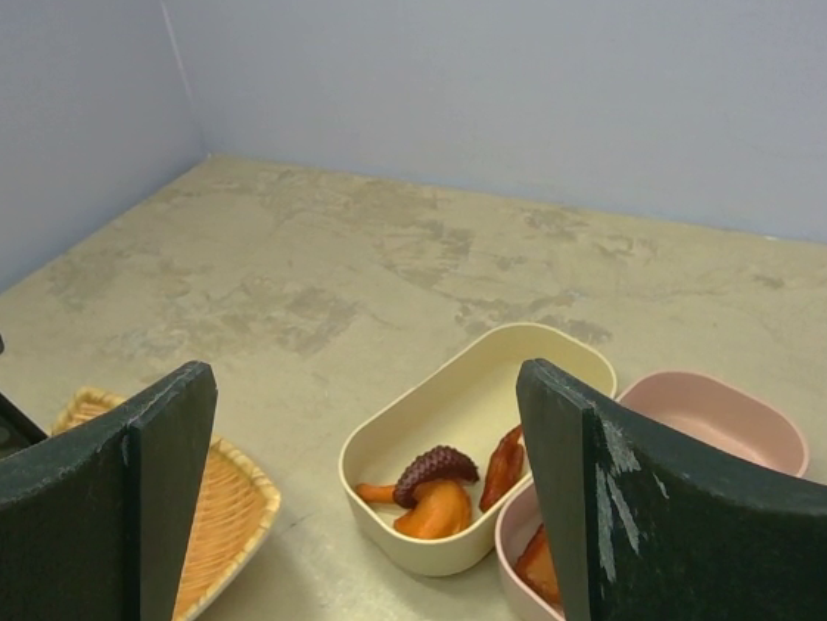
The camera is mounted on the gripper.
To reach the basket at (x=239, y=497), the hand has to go left.
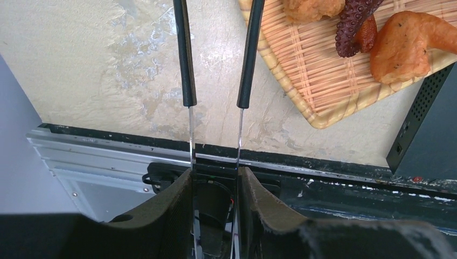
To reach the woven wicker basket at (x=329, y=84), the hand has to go right.
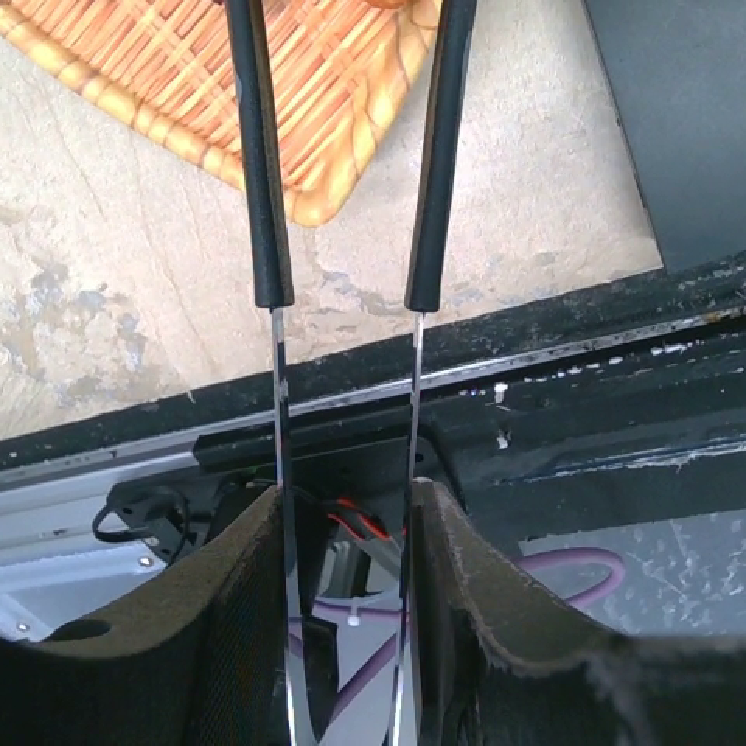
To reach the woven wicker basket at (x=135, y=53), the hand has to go left.
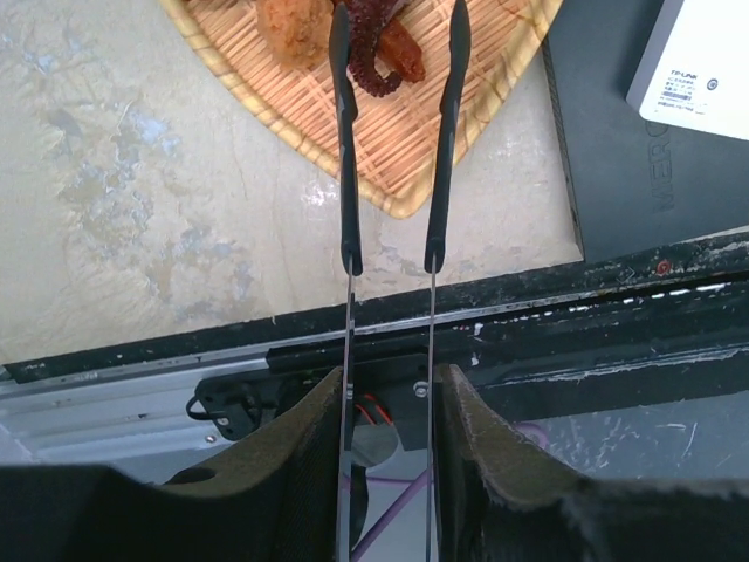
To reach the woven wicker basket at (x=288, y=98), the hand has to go left.
